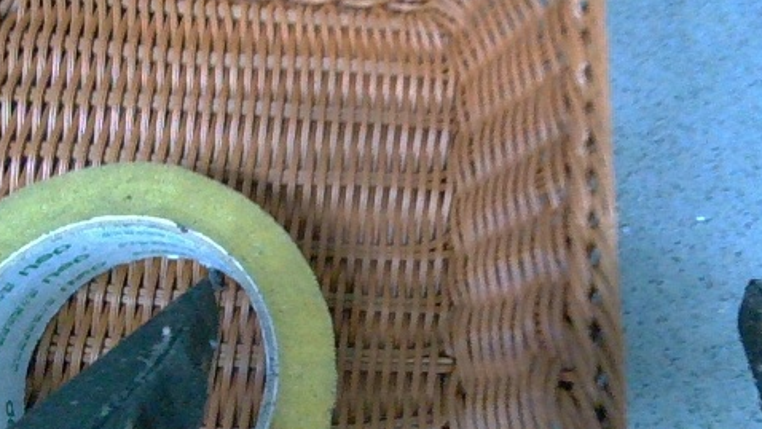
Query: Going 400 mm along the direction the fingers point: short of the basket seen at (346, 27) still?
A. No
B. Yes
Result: A. No
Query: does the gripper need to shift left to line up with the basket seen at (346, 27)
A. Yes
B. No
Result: A. Yes
